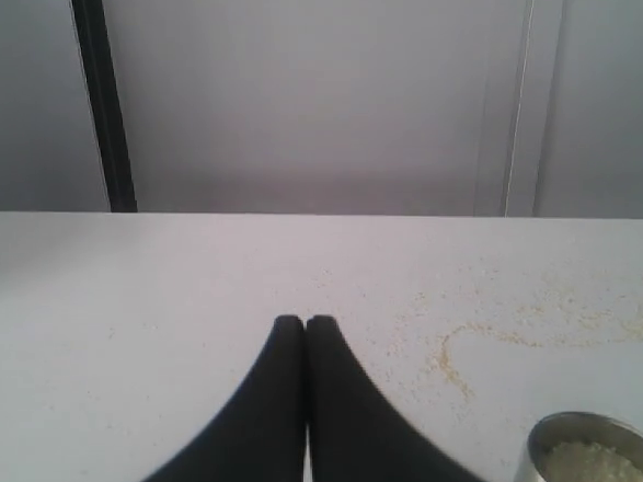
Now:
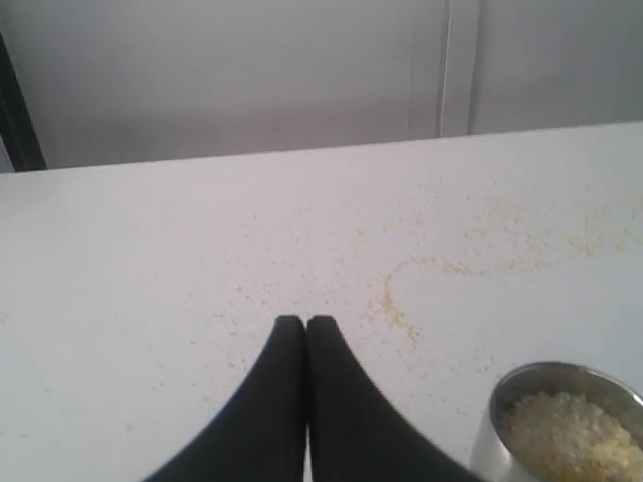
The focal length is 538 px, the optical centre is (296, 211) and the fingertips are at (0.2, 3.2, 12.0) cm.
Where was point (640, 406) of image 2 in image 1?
out of view
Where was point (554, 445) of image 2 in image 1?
out of view
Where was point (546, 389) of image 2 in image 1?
[580, 439]
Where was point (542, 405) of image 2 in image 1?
[576, 452]
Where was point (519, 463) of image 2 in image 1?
out of view
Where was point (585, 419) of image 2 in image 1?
[613, 466]
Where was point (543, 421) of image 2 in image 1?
[576, 464]
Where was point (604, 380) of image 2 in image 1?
[630, 433]
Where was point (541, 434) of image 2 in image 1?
[572, 473]
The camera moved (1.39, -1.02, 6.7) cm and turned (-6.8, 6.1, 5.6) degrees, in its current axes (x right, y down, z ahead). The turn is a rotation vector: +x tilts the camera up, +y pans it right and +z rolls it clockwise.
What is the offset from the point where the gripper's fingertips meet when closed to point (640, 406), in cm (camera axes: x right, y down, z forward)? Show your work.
In image 1: out of view, so can't triangulate
Depth: about 22.9 cm
Right of the camera: about 14.5 cm
Down from the camera: about 8.2 cm
Offset = (right, down, depth) - fingertips = (14.5, 8.2, 22.9) - (0.2, 3.2, 12.0) = (14.3, 5.0, 10.9) cm
Would the fingertips close on that exact spot? no
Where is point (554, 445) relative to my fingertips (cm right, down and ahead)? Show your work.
In image 1: out of view, so can't triangulate
Depth: about 23.1 cm
Right of the camera: about 10.9 cm
Down from the camera: about 9.9 cm
Offset = (right, down, depth) - fingertips = (10.9, 9.9, 23.1) - (0.2, 3.2, 12.0) = (10.7, 6.7, 11.1) cm
Would the fingertips close on that exact spot? no
